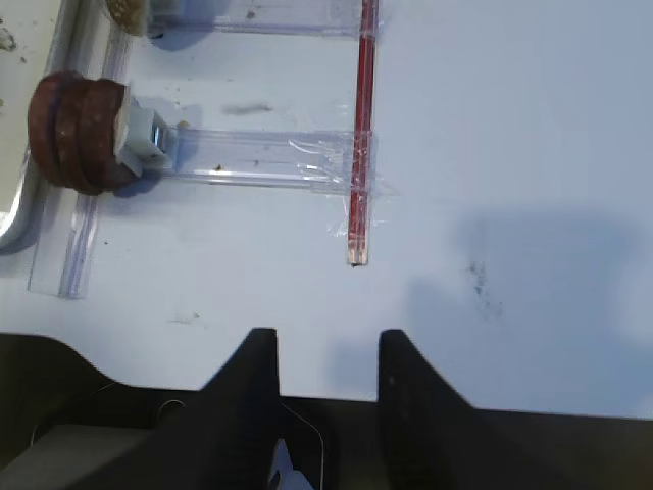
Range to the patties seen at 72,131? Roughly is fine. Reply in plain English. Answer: It's roughly 26 cm from the lens.
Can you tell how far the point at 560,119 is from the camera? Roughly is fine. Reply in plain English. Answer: Maybe 32 cm.
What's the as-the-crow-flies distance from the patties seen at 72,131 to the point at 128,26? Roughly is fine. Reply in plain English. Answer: It's about 8 cm.
